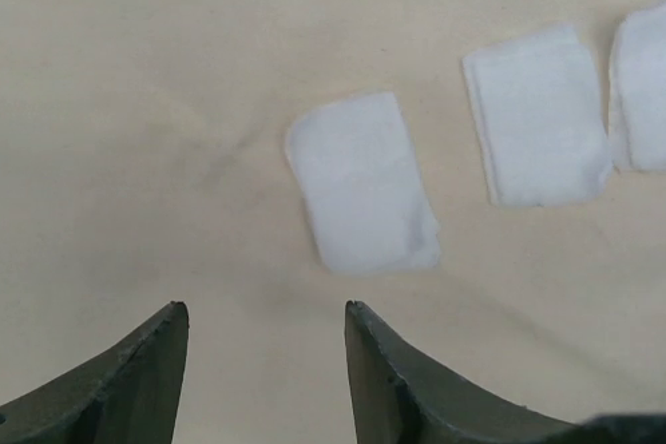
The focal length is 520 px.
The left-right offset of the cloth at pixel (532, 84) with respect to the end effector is 10.8cm right.
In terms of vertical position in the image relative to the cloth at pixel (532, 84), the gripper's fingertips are further down.
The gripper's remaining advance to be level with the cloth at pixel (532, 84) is 10.7cm.
